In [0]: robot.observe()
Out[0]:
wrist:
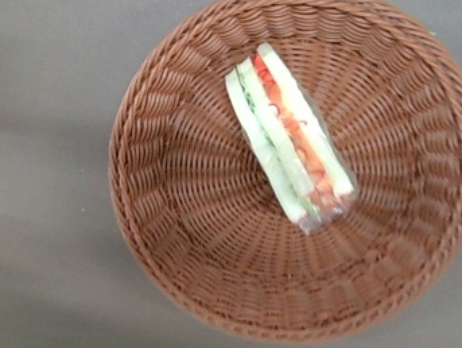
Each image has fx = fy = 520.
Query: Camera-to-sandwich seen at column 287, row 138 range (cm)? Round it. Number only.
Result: 37
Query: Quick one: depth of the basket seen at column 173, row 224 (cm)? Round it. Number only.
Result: 47
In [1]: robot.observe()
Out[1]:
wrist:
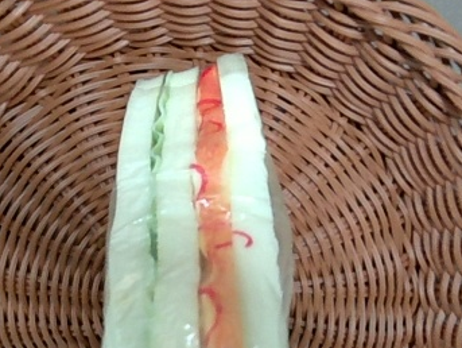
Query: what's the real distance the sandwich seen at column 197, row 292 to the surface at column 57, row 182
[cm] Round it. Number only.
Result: 12
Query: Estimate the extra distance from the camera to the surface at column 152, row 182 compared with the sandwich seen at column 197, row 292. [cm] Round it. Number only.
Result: 3
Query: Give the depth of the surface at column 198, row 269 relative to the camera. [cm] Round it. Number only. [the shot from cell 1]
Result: 14
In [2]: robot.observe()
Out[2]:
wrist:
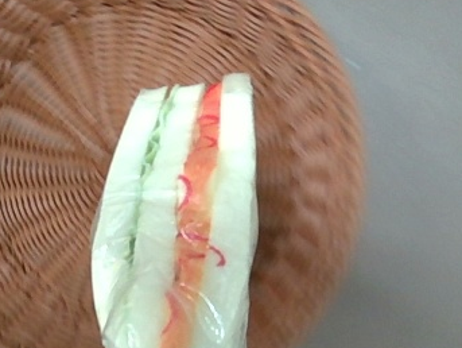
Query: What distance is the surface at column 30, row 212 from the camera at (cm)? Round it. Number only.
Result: 36
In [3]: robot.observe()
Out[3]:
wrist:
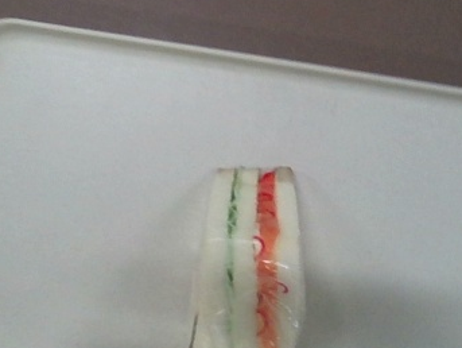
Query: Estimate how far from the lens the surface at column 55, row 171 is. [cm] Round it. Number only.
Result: 32
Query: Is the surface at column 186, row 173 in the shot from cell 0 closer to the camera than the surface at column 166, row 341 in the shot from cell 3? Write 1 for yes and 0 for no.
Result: 0
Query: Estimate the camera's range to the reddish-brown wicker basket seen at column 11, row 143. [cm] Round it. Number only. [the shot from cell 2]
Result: 36
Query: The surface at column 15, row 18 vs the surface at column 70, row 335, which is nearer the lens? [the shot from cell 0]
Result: surface at column 15, row 18
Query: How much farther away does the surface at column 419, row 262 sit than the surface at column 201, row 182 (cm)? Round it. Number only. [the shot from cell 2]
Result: 19
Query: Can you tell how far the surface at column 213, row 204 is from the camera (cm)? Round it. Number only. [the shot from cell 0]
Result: 47
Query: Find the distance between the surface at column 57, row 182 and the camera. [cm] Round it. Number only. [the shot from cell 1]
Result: 23
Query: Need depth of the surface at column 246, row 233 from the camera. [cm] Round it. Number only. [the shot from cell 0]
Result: 48
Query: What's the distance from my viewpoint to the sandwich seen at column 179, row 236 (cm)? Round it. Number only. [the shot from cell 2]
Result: 15
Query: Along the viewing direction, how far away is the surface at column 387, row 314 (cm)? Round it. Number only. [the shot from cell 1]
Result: 24
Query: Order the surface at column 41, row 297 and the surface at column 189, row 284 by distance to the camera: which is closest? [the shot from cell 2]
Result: surface at column 189, row 284
